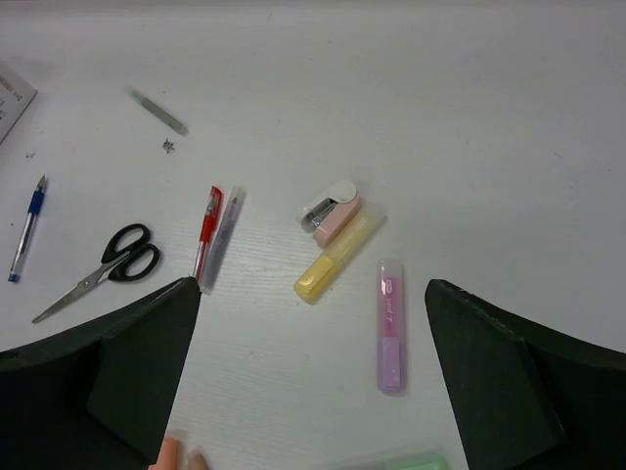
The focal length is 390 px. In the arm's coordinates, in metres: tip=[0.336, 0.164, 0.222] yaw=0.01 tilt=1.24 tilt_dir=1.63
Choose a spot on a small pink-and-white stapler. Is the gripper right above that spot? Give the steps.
Small pink-and-white stapler: pixel (332, 210)
Going straight down, the gripper lands at: (350, 346)
Gap right in the picture: about -0.012 m
Gap up in the picture: about 0.128 m
Picture right, in the arm's axes = (cos(yaw), sin(yaw)) = (cos(0.01), sin(0.01)) = (1.000, 0.010)
Picture up, in the arm's axes = (-sin(yaw), cos(yaw)) = (-0.010, 1.000)
Move = gap right * picture right + gap up * picture up = -0.012 * (1.000, 0.010) + 0.128 * (-0.010, 1.000) = (-0.013, 0.128) m
Goal = tip + move = (0.336, 0.164) + (-0.013, 0.128) = (0.323, 0.292) m
Distance to move = sqrt((-0.013)^2 + 0.128^2) = 0.129 m
Lined up (within 0.02 m)? 0.129 >= 0.02, so no
